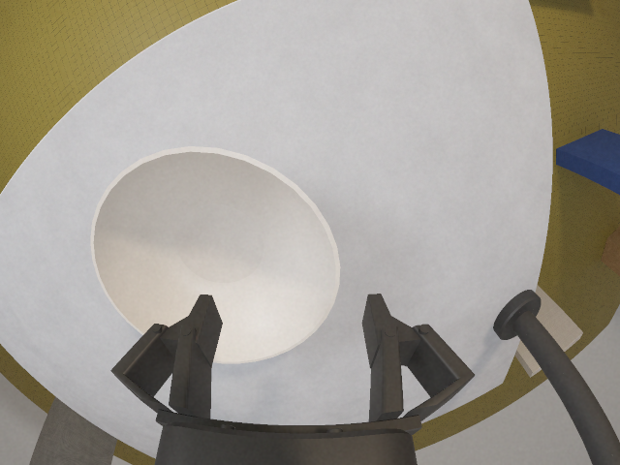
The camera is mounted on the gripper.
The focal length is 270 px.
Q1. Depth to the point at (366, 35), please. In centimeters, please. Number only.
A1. 15.4

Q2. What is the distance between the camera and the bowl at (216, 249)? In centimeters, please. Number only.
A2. 21.5

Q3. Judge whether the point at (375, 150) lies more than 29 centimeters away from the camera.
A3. No

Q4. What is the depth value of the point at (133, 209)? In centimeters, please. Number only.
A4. 16.7

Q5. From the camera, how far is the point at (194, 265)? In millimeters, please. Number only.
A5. 220

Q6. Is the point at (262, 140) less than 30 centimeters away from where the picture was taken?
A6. Yes

